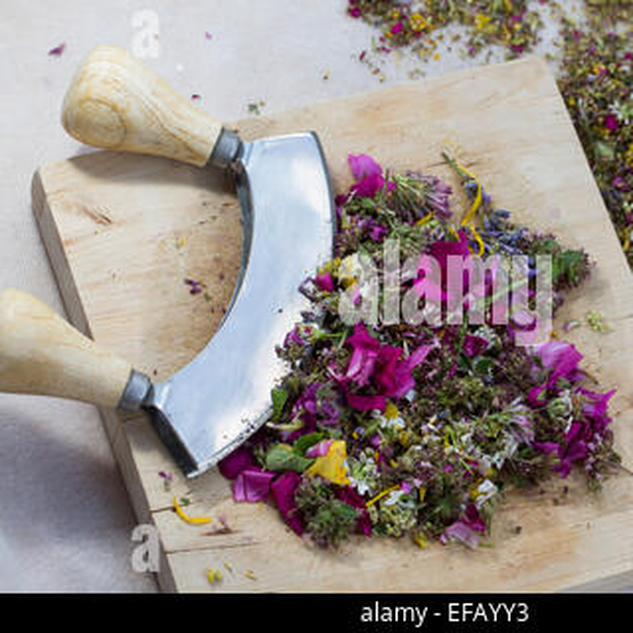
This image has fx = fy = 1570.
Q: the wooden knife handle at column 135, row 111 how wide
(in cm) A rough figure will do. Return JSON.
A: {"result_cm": 4}
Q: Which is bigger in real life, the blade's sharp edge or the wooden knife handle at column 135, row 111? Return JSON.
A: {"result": "blade's sharp edge"}
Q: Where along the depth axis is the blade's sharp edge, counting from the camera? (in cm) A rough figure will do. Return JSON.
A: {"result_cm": 68}
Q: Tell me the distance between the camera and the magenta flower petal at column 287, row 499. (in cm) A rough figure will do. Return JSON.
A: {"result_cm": 66}
